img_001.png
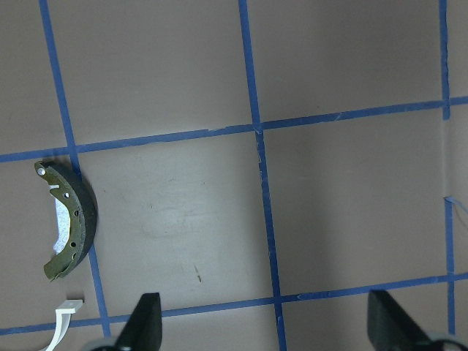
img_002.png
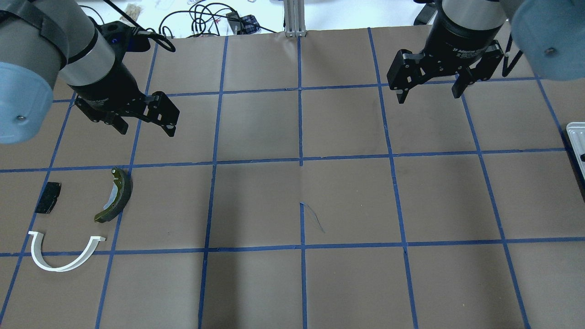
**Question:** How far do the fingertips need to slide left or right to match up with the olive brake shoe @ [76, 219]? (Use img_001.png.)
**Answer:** left 8.6 in

